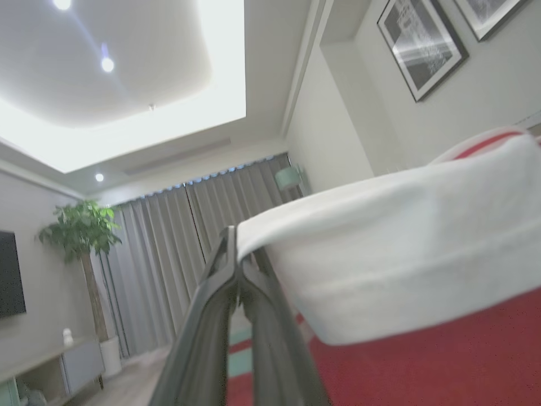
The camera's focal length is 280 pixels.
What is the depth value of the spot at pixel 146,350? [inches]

129.9 in

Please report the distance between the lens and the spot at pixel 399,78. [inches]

73.2 in

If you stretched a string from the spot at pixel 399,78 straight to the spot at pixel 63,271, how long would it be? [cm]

347.4 cm

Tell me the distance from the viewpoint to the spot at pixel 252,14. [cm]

194.6 cm

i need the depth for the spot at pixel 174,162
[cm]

366.9 cm

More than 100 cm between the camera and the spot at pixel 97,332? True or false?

true

